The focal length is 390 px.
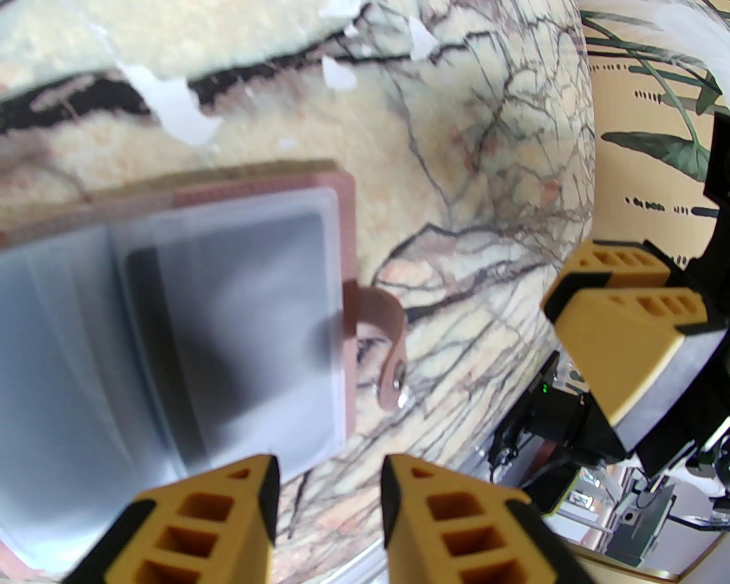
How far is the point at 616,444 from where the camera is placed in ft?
0.901

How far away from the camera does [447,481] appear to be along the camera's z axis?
7.0cm

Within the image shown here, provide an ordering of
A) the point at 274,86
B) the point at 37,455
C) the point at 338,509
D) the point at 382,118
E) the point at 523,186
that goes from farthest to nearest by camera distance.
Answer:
the point at 523,186 > the point at 338,509 > the point at 382,118 > the point at 274,86 > the point at 37,455

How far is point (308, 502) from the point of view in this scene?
15.2cm

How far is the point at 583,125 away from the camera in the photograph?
0.375 m

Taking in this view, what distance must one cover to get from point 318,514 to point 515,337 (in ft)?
0.724

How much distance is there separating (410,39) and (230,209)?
4.31 inches

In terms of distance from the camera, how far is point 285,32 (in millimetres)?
95

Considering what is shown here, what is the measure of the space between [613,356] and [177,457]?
0.125 m

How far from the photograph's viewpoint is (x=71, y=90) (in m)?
0.062

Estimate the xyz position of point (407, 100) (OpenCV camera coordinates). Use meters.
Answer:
(0.030, -0.072, 0.137)

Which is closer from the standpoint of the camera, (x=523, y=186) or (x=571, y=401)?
(x=523, y=186)

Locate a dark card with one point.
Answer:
[228,343]

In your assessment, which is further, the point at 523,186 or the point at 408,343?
the point at 523,186

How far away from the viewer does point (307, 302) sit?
0.364 feet

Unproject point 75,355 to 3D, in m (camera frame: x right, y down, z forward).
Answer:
(-0.055, 0.016, 0.066)

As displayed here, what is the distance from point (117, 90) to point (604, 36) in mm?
716

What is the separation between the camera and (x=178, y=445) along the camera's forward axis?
0.089 meters
